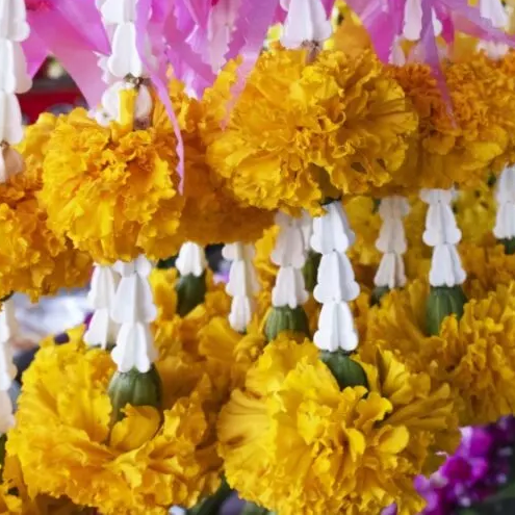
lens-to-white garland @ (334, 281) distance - 384 mm.
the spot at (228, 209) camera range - 380 mm.
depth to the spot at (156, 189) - 348 mm.
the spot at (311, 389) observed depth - 364 mm.
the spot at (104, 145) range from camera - 346 mm.
